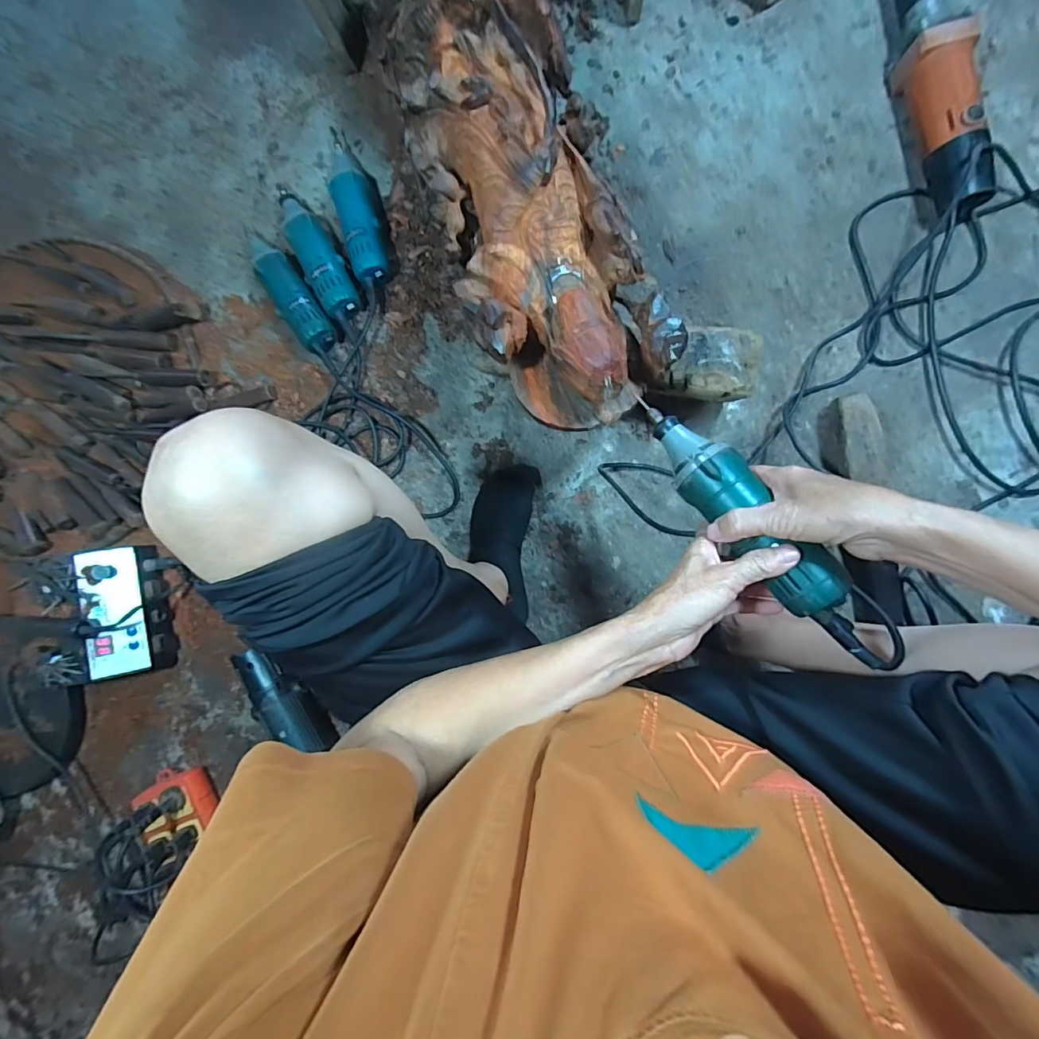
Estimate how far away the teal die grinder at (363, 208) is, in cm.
69.7
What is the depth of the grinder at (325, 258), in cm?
70.4
